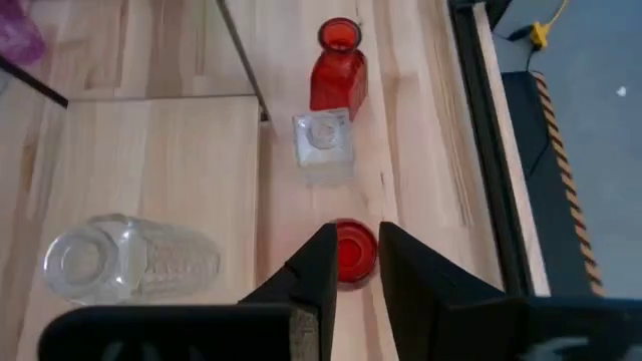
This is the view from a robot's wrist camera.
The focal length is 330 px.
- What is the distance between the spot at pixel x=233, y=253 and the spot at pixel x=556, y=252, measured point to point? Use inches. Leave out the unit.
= 48.9
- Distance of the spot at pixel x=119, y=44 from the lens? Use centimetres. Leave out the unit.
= 40.2
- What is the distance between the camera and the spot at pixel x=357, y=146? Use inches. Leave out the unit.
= 14.3
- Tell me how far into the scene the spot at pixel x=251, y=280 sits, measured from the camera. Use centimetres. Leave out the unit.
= 28.6
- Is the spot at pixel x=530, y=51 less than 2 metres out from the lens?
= yes
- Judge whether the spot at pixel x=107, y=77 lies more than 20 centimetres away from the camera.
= yes
